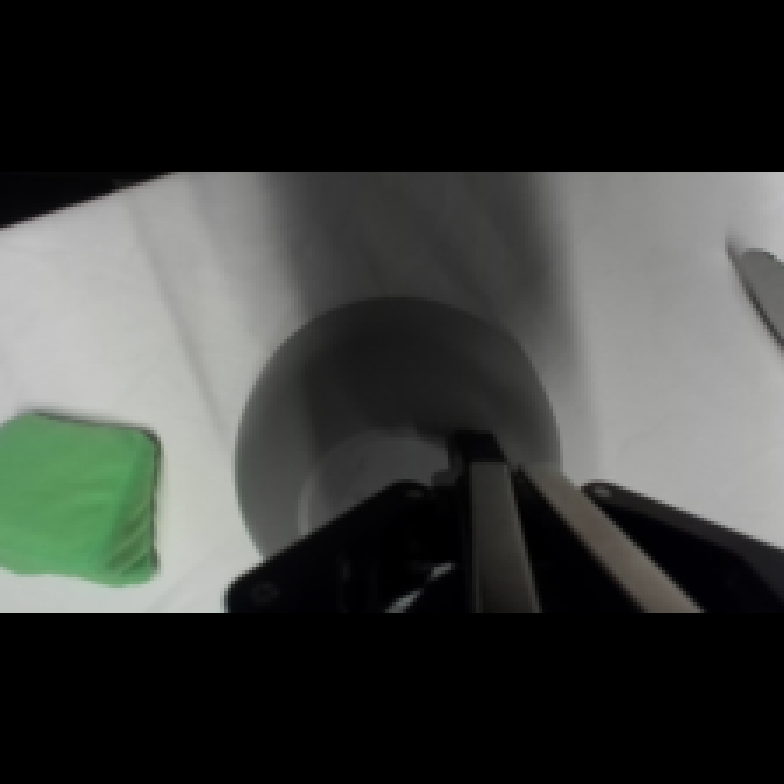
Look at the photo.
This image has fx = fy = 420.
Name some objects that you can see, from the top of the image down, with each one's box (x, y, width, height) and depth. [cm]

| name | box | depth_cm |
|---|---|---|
| gray bowl | [234, 301, 326, 255] | 17.4 |
| green sponge | [0, 416, 161, 172] | 20.9 |

